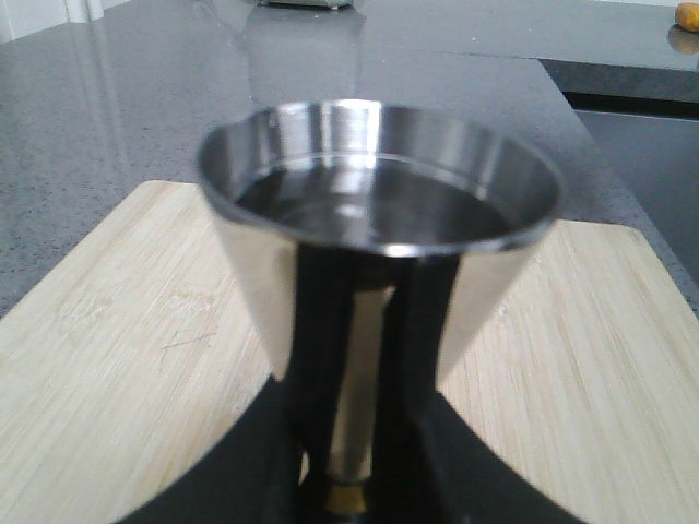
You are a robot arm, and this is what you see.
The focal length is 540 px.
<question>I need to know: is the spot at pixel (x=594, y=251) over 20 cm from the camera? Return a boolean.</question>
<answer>true</answer>
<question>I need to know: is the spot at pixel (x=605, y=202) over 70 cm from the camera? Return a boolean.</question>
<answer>false</answer>
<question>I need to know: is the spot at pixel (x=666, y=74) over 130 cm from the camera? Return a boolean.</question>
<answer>false</answer>
